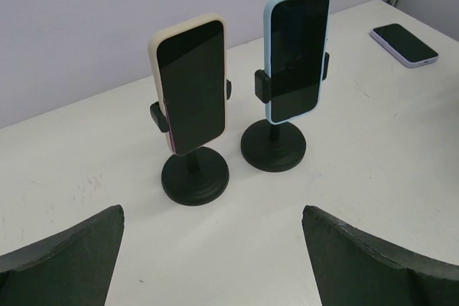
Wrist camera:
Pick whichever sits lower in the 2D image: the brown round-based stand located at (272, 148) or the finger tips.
In the 2D image, the finger tips appear lower than the brown round-based stand located at (272, 148).
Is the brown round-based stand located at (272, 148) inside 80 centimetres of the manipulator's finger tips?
yep
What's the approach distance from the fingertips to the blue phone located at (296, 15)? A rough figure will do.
The blue phone located at (296, 15): 24 centimetres.
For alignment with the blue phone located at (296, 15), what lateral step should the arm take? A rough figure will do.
Probably 8 centimetres right.
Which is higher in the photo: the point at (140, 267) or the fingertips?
The fingertips are higher in the photo.
